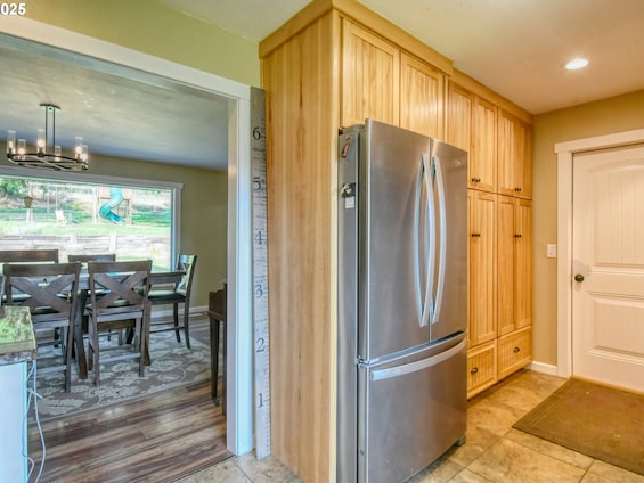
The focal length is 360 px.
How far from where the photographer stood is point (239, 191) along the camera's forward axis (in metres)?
2.06

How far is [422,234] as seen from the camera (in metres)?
1.75

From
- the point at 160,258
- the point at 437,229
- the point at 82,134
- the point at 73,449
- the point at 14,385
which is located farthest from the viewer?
the point at 160,258

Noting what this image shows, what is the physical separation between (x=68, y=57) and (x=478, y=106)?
2.51m

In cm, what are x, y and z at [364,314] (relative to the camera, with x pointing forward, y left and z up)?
(159, -19, -32)

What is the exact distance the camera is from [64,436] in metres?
2.32

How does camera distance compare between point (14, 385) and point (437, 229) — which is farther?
point (437, 229)

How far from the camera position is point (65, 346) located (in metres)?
3.16

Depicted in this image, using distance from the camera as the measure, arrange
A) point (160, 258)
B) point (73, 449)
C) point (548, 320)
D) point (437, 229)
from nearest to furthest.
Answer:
point (437, 229)
point (73, 449)
point (548, 320)
point (160, 258)

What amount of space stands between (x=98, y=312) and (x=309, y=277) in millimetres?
2452

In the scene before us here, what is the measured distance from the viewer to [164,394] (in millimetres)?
2925

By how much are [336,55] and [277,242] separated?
99cm

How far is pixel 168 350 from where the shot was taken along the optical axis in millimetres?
4046

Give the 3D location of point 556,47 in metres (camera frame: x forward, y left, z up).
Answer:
(2.13, -1.43, 1.18)

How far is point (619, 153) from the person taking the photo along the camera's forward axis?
9.43 ft

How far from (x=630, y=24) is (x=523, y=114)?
1283mm

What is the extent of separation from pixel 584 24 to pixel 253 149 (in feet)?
6.36

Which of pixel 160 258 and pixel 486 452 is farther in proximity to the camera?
pixel 160 258

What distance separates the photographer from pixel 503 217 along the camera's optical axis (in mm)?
2911

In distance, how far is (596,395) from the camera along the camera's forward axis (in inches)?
109

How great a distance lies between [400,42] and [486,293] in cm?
184

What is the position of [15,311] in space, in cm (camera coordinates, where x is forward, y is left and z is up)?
(151, 123, -28)
